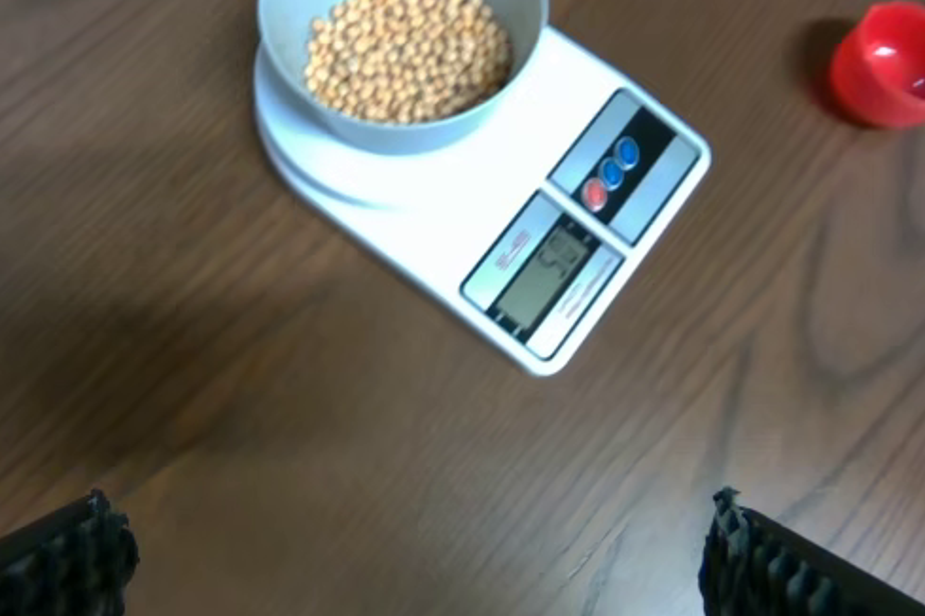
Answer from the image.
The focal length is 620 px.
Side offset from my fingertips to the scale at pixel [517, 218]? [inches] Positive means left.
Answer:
-1.8
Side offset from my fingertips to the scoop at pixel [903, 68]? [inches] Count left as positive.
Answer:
-10.5
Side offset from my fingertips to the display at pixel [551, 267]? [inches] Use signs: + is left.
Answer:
-2.5
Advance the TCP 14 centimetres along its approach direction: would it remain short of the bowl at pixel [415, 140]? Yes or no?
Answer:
Yes.
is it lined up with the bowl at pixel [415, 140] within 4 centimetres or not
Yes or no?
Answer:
Yes.
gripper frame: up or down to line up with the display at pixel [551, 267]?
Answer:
down
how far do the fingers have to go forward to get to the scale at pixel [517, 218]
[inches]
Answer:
8.7
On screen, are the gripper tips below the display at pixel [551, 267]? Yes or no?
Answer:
Yes.
